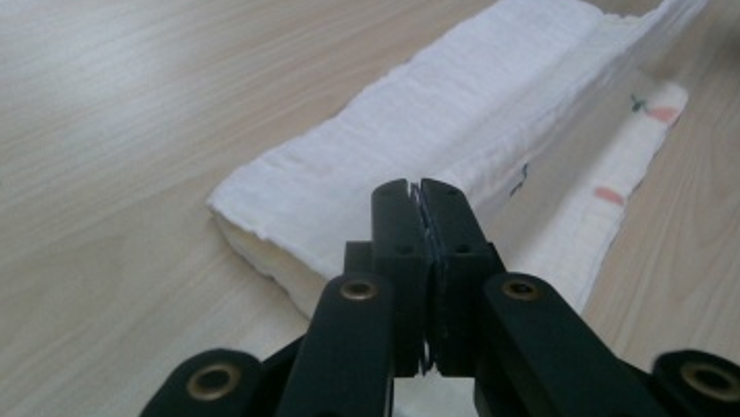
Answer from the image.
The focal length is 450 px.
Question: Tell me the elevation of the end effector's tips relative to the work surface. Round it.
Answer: 3 inches

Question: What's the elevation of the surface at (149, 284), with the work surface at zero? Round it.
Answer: 0 inches

